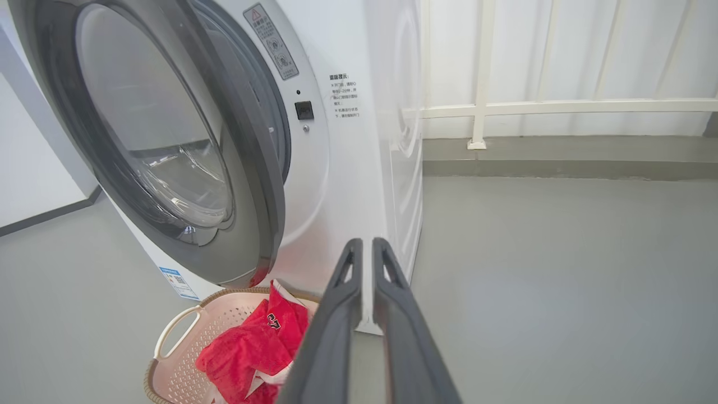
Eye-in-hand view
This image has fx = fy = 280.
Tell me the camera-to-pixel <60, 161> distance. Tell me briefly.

It's roughly 1.051m from the lens.

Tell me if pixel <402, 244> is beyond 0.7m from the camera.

No

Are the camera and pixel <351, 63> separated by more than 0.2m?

Yes

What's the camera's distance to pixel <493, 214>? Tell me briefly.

Close to 0.742m.

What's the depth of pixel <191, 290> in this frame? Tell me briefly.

0.630m or so.

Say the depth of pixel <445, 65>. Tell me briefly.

Depth: 0.852m.

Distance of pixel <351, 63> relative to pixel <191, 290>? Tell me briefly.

Around 0.629m, point to point.

